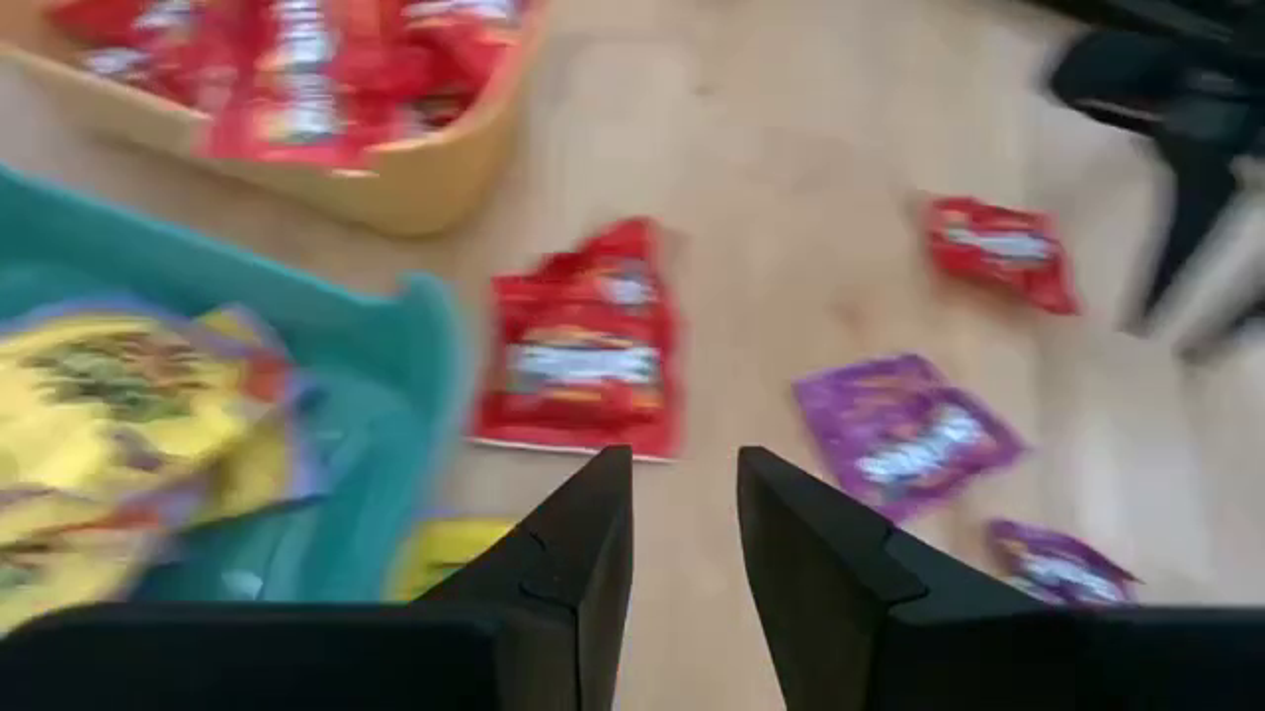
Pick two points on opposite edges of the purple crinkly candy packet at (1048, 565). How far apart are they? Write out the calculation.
Physical span ≈ 6.1 cm
Edge pixels: (993, 550), (1134, 590)
Span in the image = √((1134 − 993)² + (590 − 550)²) = 147 px
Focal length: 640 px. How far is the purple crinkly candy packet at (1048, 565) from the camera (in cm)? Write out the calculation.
Depth = focal length × physical span / span in the image = 640 × 6.1 / 147 = 26.6 cm
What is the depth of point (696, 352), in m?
0.282
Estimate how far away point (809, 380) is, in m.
0.287
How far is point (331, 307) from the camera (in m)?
0.213
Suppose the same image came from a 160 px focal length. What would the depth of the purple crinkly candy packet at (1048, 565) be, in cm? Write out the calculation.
Depth = focal length × physical span / span in the image = 160 × 6.1 / 147 = 6.6 cm
